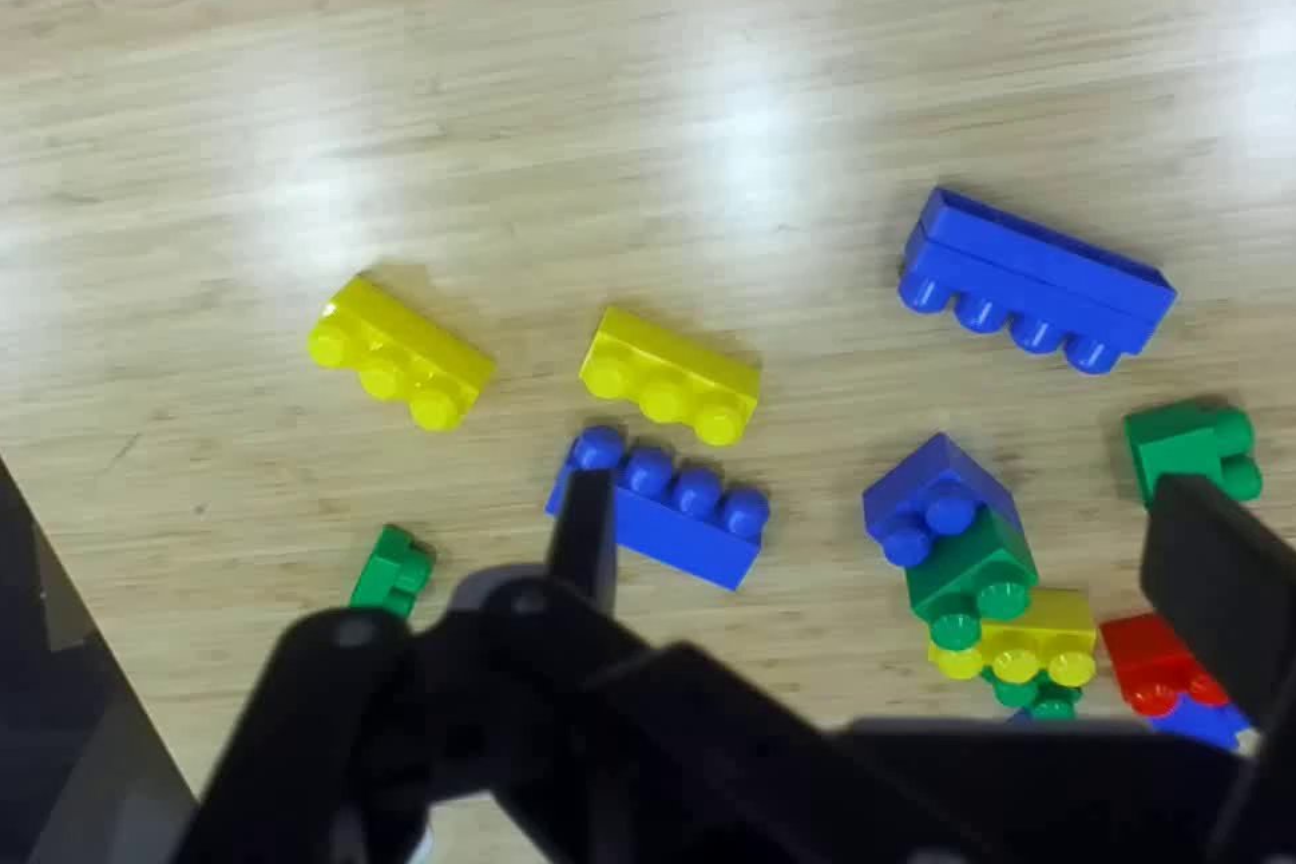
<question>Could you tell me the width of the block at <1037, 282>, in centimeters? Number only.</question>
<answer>6.1</answer>
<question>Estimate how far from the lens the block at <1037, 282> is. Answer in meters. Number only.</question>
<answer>0.499</answer>
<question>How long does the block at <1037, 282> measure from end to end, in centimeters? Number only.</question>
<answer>13.6</answer>
